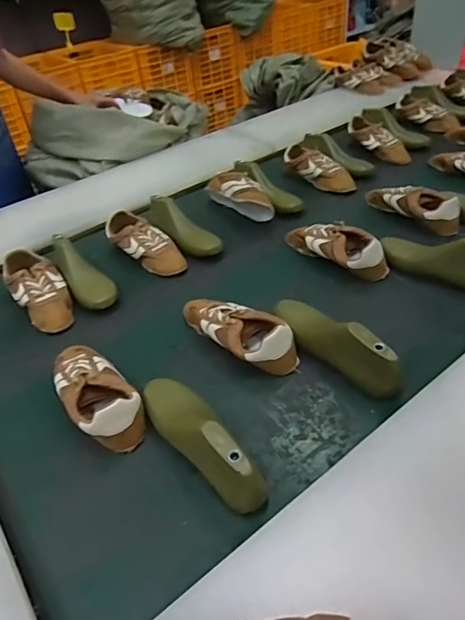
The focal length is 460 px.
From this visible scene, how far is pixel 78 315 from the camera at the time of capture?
91.0cm

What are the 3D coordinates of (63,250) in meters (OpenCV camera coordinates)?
(-0.355, -0.124, 0.970)

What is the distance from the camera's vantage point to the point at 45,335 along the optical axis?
0.875m

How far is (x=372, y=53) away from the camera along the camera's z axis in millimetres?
1811

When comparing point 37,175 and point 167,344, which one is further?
point 37,175

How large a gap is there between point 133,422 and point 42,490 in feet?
0.482

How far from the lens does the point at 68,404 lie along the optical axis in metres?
0.662

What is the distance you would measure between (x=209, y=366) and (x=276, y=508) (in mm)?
268

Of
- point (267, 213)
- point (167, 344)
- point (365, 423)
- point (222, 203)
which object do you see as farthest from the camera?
point (222, 203)

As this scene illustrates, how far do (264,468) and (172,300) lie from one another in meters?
0.409

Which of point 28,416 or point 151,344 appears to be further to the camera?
point 151,344

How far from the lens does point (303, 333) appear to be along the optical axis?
0.749m

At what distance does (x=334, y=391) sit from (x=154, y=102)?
4.526ft

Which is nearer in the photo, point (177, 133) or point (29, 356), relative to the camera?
point (29, 356)

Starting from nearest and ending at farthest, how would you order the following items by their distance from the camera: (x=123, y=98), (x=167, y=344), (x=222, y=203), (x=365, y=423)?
1. (x=365, y=423)
2. (x=167, y=344)
3. (x=222, y=203)
4. (x=123, y=98)

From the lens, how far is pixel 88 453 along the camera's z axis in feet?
2.178

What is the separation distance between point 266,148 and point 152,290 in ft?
2.070

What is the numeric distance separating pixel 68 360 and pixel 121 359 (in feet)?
0.291

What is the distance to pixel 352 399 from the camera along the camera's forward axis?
700 millimetres

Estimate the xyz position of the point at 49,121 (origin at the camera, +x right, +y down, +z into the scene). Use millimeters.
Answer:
(-547, -566, 1380)

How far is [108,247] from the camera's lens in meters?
1.048

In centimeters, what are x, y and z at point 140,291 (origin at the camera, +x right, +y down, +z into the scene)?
(-19.3, -3.9, 96.2)

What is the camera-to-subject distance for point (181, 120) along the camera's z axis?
1.585m
